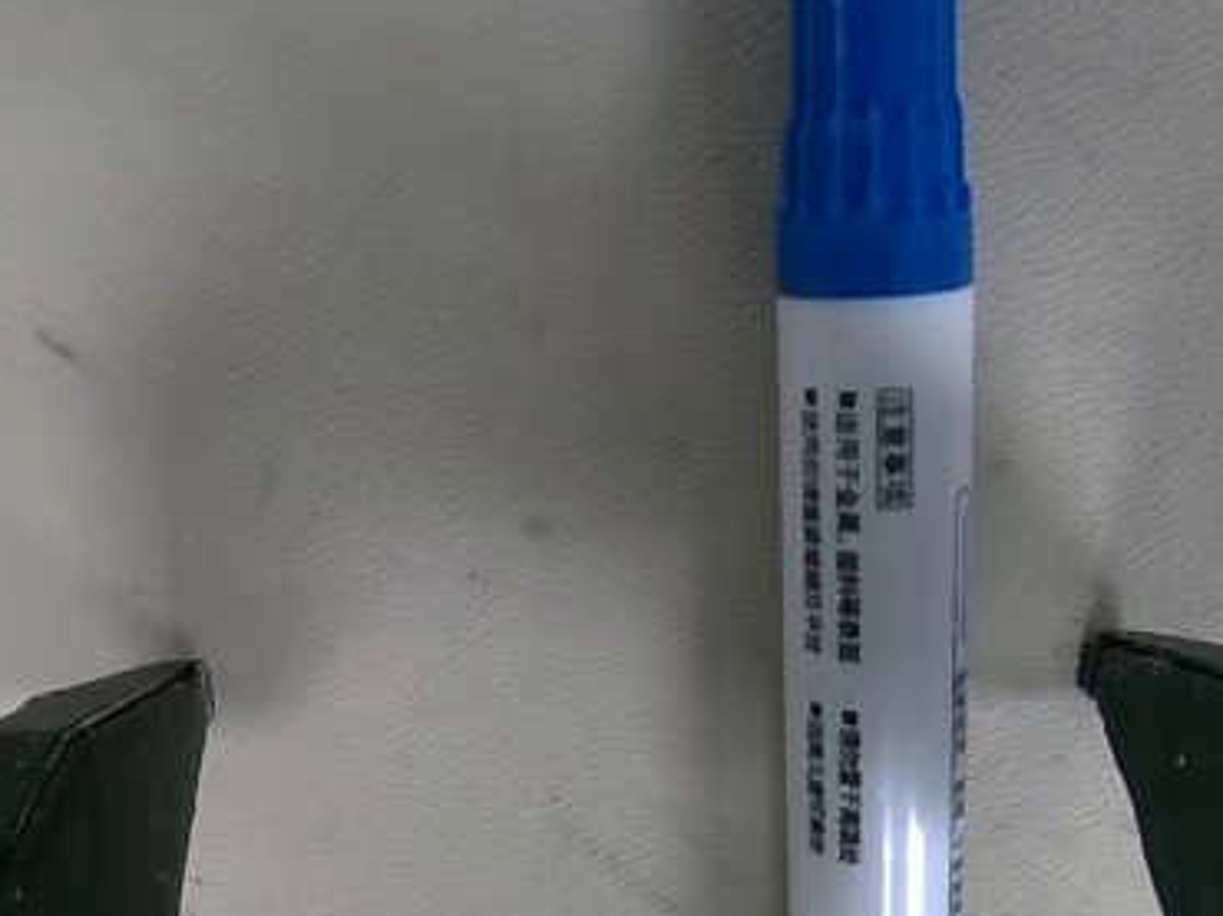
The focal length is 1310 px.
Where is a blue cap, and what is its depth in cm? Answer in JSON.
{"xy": [874, 219], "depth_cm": 8.6}
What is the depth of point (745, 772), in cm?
11.1
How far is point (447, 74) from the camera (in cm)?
9.3
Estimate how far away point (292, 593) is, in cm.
10.8
